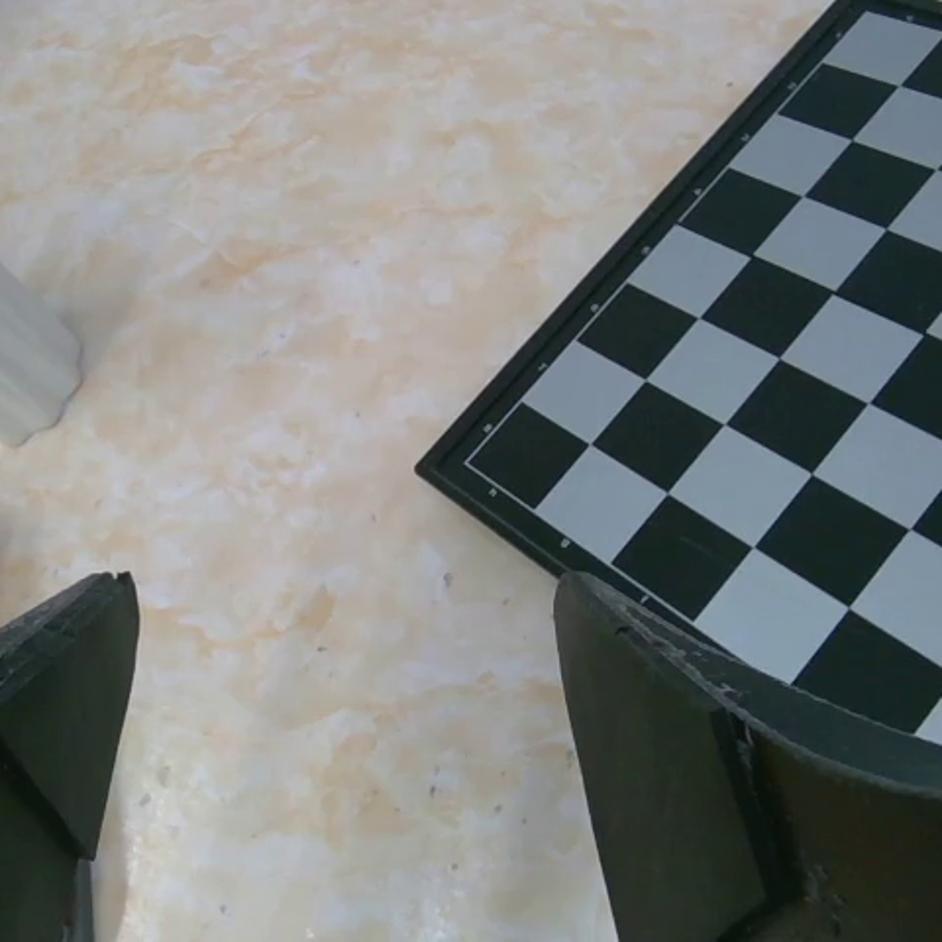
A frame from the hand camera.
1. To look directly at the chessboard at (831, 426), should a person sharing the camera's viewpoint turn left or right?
right
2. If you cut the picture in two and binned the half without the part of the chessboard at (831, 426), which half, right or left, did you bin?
left
